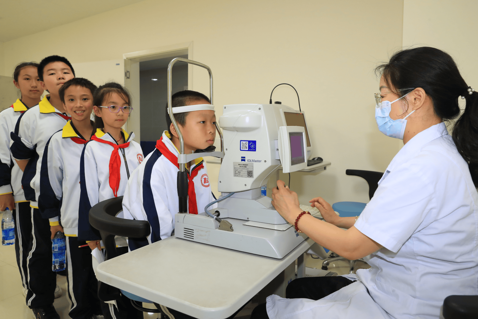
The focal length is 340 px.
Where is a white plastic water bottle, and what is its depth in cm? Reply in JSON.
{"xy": [58, 252], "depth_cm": 175.5}
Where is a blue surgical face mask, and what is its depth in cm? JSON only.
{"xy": [389, 122], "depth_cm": 111.2}
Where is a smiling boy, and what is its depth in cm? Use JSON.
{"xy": [31, 166], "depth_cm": 189.4}
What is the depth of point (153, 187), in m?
1.25
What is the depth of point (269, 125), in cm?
114.9
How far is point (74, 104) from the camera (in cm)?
178.7
